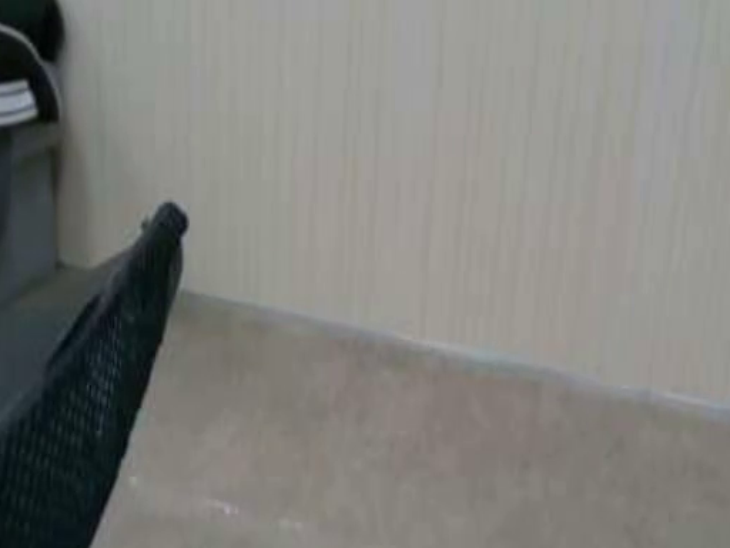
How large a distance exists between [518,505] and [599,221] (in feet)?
1.208

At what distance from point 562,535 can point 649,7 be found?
55.4cm

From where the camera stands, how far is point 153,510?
802 millimetres

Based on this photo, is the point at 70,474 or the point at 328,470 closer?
the point at 70,474

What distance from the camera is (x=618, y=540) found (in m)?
0.790

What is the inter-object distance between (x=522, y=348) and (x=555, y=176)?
0.215 metres

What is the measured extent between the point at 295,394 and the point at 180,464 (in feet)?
0.631

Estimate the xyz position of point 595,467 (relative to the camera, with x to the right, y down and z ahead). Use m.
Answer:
(0.305, 0.192, 0.903)

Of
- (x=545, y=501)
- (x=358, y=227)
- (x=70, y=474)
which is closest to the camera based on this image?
(x=70, y=474)

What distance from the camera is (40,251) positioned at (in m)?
1.244

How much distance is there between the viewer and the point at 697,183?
3.199 feet

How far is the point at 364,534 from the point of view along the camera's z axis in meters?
0.785

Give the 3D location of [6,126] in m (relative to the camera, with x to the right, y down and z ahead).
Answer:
(-0.513, -0.160, 1.055)

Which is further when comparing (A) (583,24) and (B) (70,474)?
(A) (583,24)

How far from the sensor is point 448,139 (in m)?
1.062

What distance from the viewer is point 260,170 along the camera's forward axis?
115.8cm

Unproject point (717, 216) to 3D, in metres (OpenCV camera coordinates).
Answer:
(0.516, -0.063, 0.977)

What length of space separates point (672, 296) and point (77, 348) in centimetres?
105.7

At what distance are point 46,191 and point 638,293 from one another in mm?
974

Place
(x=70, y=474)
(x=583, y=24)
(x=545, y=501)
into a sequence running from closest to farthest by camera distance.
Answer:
(x=70, y=474) → (x=545, y=501) → (x=583, y=24)

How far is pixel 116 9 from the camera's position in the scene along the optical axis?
45.77 inches

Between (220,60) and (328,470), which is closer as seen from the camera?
(328,470)

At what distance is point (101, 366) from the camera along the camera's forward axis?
94 millimetres
